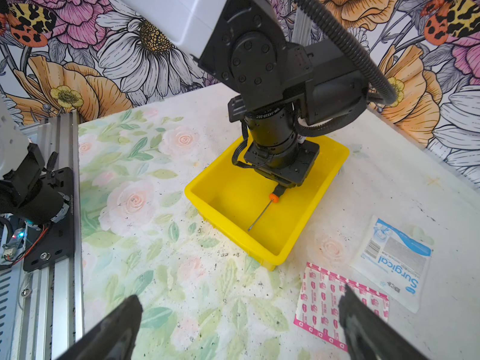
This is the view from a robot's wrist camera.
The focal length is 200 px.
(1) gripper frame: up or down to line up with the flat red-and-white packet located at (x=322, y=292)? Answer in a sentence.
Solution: In gripper coordinates, the vertical direction toward the flat red-and-white packet located at (x=322, y=292) is down.
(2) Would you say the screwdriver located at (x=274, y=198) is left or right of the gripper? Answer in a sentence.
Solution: For alignment with the screwdriver located at (x=274, y=198), the direction of travel is right.
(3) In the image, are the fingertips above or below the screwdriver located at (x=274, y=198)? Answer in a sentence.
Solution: The fingertips appear below the screwdriver located at (x=274, y=198) in the image.
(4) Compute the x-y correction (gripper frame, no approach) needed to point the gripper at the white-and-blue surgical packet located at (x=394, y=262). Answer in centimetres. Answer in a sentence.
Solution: Aligning the claw with the white-and-blue surgical packet located at (x=394, y=262) in the tool frame takes 24.6 centimetres to the right and 15.0 centimetres down.
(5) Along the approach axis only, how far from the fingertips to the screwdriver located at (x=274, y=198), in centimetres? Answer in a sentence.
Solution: The screwdriver located at (x=274, y=198) lies ahead of the gripper tips, along the gripper axis, by 26.2 centimetres.
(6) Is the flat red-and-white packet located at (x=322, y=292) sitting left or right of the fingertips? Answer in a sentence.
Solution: The flat red-and-white packet located at (x=322, y=292) lies to the gripper's right.
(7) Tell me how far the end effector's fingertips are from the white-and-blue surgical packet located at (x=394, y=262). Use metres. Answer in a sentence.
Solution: The gap from the gripper tips to the white-and-blue surgical packet located at (x=394, y=262) is around 0.334 metres.
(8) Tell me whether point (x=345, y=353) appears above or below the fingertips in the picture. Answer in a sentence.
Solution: Point (x=345, y=353) appears below the fingertips in the picture.
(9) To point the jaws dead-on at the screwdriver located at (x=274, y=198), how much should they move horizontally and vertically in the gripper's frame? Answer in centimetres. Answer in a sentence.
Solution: To line the gripper up with the screwdriver located at (x=274, y=198) in its own frame, it should move 6.5 centimetres to the right and 9.5 centimetres down.
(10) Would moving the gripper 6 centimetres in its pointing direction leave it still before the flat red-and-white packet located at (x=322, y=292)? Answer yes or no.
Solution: yes
